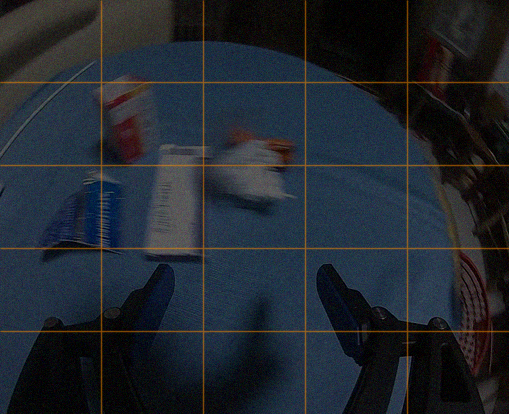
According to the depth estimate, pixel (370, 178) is 26.9 centimetres from the camera.
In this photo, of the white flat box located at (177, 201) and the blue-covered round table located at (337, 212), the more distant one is the blue-covered round table.
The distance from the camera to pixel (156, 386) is 11.5 centimetres.
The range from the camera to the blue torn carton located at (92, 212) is 15.9 centimetres.
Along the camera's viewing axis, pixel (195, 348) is 13.9 centimetres out.
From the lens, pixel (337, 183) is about 25.4 centimetres away.
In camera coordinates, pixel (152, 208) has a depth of 17.9 centimetres.
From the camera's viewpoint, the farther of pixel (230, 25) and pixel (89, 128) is pixel (230, 25).
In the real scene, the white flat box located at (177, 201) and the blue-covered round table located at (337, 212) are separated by 15.8 centimetres, point to point.
